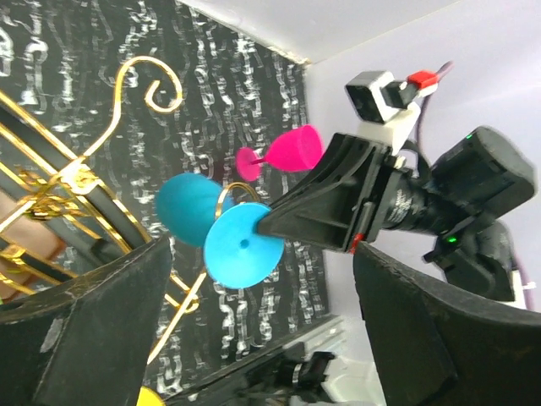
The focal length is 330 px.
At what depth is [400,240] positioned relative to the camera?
818 mm

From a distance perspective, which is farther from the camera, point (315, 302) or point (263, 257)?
point (315, 302)

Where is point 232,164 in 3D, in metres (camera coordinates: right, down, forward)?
(-0.067, -0.084, 0.687)

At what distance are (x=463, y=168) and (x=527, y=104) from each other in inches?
21.54

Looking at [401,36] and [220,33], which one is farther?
[401,36]

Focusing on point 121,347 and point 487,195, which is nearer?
point 121,347

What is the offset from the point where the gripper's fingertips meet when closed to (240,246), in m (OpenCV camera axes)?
(-0.019, 0.016, 0.132)

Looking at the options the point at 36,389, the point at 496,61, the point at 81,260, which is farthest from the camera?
the point at 496,61

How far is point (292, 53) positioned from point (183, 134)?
0.484 m

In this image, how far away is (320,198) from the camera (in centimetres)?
28.5

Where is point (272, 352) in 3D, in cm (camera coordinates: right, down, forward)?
(1.7, 31.3, 70.2)

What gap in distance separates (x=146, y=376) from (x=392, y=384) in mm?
491

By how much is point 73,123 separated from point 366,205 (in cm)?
41.1

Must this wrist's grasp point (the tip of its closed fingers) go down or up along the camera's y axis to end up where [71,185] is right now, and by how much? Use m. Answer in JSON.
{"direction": "up", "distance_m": 0.030}

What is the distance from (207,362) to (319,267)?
41.8cm

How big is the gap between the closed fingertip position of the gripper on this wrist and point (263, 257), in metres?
0.142

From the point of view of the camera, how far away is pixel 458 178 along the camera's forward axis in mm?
292

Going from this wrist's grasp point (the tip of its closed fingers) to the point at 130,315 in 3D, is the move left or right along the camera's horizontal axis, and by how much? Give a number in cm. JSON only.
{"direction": "left", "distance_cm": 4.1}

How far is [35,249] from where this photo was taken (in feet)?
1.292

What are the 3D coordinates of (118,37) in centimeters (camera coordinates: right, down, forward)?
(-23.5, -26.9, 52.6)

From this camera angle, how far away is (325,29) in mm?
832

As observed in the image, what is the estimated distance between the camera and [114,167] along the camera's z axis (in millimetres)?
496

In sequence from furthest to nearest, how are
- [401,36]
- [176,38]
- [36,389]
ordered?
[401,36]
[176,38]
[36,389]

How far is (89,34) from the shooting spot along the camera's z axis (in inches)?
19.31

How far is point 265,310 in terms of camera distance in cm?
70.9

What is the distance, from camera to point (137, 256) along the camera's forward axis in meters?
0.118

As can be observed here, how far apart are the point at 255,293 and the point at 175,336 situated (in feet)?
0.669
